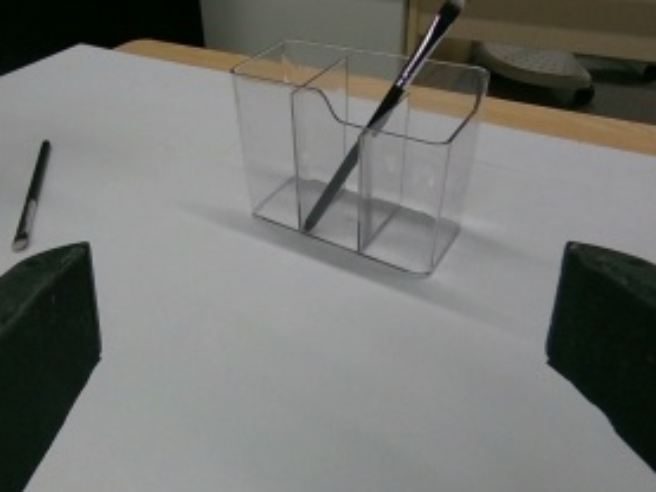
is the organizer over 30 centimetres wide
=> No.
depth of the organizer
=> 28.5 centimetres.
